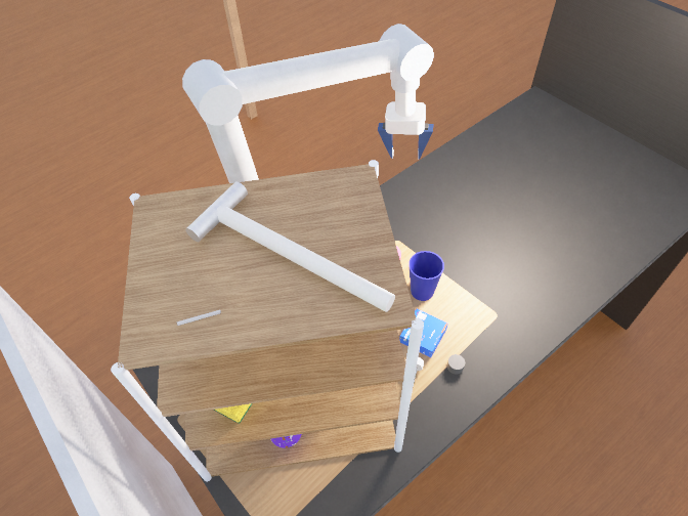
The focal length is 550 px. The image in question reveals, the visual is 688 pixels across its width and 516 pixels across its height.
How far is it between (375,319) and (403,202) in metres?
0.84

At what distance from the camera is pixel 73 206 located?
253.6 centimetres

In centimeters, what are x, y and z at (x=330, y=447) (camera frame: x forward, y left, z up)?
(110.3, 2.8, -38.3)

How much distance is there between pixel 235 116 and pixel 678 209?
120.2 centimetres

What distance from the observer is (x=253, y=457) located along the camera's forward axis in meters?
1.09

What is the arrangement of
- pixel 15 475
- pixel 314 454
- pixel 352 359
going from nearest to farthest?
pixel 352 359
pixel 314 454
pixel 15 475

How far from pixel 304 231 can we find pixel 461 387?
22.91 inches

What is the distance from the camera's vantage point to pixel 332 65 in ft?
3.03

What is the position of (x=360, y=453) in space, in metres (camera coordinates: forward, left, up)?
(1.099, -0.034, -0.391)

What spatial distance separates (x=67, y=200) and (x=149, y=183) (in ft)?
1.30

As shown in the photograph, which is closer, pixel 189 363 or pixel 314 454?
pixel 189 363

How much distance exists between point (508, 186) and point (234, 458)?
1.00m

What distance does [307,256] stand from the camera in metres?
0.74

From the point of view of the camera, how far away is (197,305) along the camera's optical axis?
73.2 cm

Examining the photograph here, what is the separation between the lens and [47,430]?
694 millimetres

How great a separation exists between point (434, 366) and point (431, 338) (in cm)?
6.0

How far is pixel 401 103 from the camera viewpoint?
42.88 inches

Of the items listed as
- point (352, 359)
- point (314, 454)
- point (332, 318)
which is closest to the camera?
point (332, 318)

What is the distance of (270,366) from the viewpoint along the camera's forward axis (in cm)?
85.5

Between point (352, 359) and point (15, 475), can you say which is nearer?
point (352, 359)

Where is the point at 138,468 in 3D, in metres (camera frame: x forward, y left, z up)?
(1.116, 0.426, -0.437)

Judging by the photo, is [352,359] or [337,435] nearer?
[352,359]

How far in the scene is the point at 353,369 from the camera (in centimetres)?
84.9
